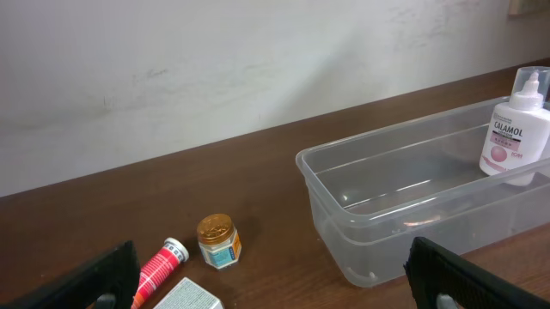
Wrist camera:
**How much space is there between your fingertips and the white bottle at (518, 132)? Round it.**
38 cm

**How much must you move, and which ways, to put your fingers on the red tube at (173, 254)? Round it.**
left 11 cm, down 16 cm, forward 16 cm

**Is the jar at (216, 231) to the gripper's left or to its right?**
left

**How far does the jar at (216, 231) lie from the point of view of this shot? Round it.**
29 cm

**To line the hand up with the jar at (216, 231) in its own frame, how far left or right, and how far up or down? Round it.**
left 6 cm, down 13 cm

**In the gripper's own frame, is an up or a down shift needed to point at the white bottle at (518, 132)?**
down

